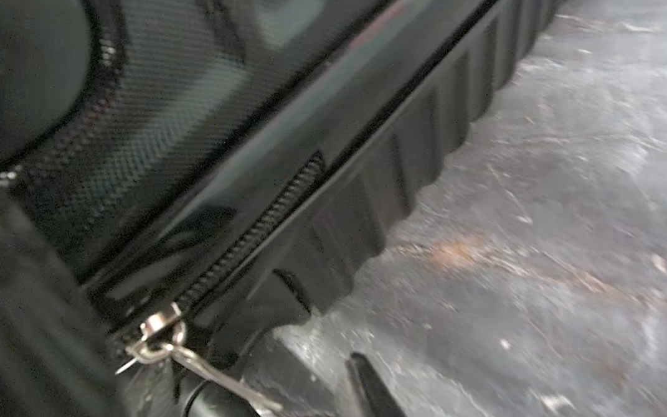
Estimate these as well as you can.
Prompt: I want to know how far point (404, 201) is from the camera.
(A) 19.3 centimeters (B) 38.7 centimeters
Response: (A)

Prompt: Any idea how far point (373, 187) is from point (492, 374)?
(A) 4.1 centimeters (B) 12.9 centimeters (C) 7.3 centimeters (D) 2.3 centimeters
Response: (C)

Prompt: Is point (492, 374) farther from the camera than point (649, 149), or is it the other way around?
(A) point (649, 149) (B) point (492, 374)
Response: (A)

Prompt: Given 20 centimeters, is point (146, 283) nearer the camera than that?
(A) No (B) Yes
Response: (B)

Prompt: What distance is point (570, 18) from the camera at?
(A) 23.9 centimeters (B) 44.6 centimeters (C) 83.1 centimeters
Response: (A)

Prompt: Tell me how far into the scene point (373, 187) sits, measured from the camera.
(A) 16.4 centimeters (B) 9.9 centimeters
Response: (A)

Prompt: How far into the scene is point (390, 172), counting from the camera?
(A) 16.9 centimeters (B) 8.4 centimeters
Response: (A)

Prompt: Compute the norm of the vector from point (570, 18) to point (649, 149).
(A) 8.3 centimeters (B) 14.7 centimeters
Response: (A)

